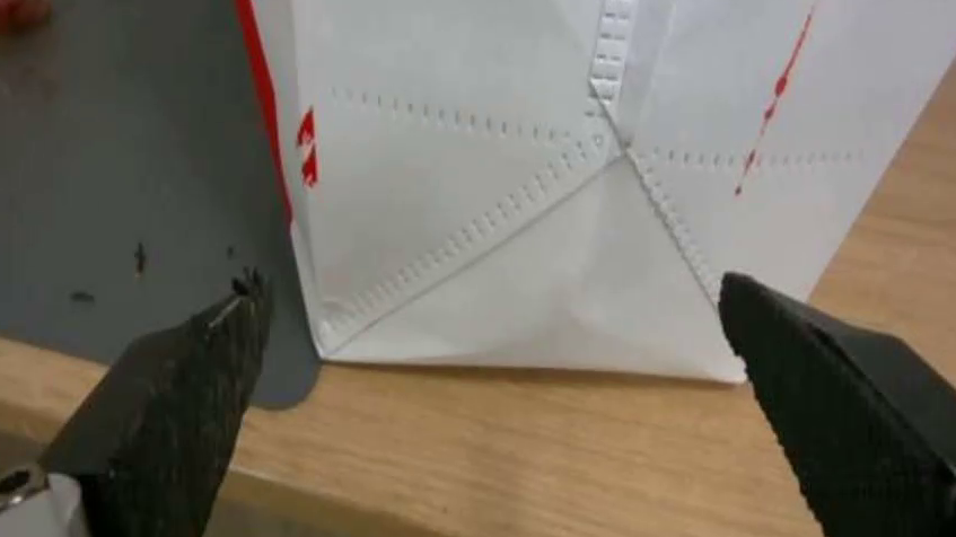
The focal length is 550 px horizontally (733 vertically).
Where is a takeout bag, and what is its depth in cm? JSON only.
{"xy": [551, 114], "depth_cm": 17.0}
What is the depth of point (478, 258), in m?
0.201
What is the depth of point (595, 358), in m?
0.226
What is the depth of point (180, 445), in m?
0.087
